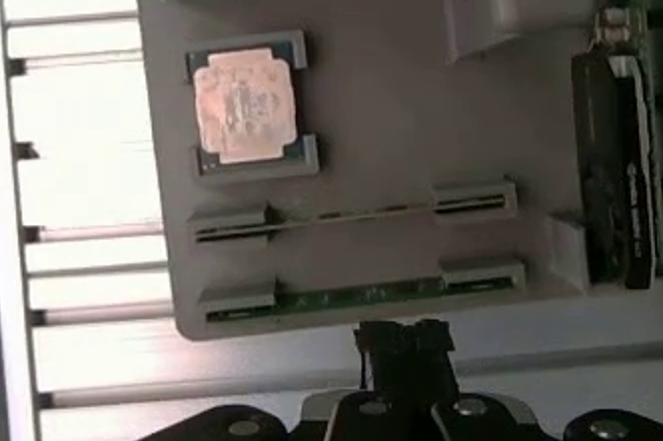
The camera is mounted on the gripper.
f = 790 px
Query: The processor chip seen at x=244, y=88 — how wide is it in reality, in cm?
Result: I'd say 4.4cm.
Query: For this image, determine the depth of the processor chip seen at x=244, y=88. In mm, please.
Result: Estimated at 348mm.
